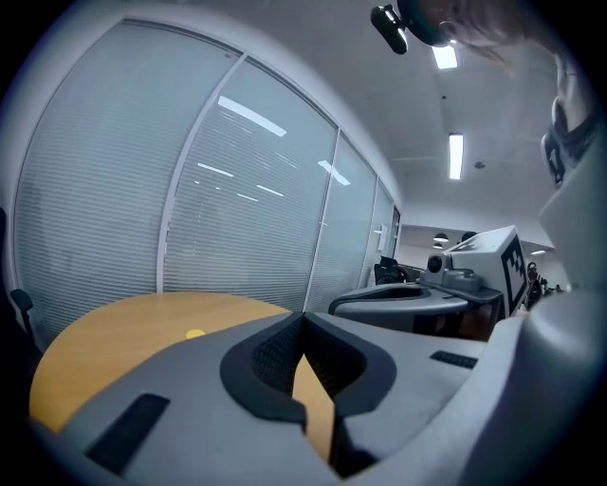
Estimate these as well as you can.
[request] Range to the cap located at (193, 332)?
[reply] 8.4 in
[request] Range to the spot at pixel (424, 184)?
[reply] 114.1 in
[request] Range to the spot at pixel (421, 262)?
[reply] 153.8 in
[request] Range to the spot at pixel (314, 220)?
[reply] 47.4 in
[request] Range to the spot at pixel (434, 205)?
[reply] 109.9 in
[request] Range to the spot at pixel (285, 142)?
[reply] 35.8 in
